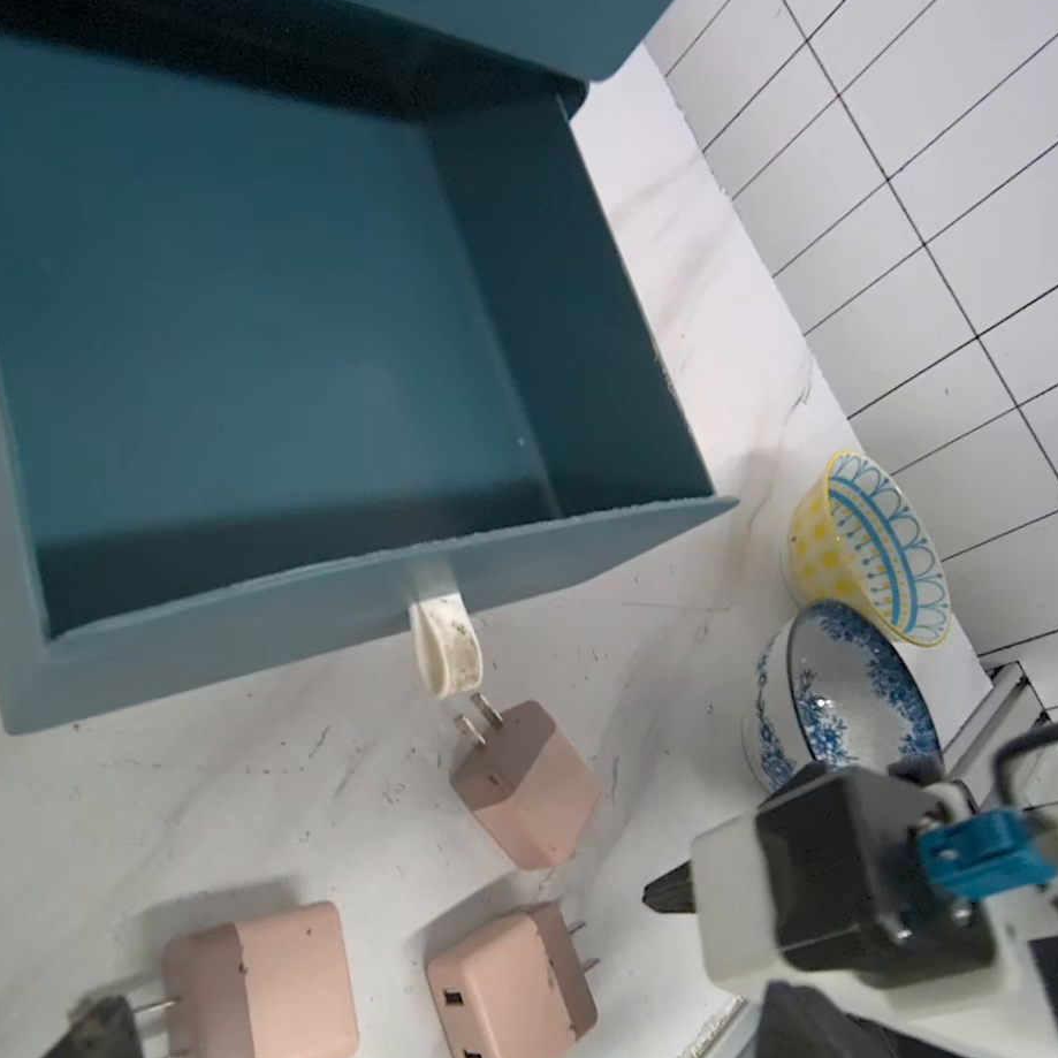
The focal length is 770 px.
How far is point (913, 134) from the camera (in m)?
0.627
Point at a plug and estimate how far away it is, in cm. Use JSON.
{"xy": [511, 995], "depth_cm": 25.5}
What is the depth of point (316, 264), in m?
0.230
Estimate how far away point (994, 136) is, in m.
0.588
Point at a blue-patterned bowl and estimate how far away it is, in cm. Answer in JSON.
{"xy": [842, 712], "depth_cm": 43.3}
